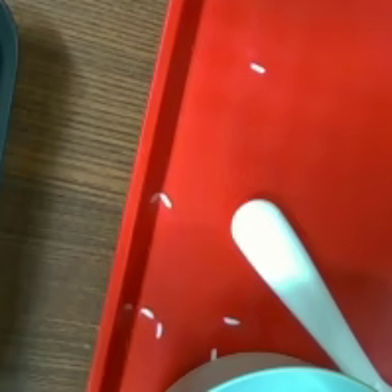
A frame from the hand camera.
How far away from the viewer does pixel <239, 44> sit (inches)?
10.0 in
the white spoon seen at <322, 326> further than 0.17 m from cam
Yes
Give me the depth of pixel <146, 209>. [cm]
25.3 cm
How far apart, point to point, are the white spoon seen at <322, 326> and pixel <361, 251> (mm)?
36 mm
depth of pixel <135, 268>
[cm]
25.5 cm
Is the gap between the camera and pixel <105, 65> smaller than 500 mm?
Yes
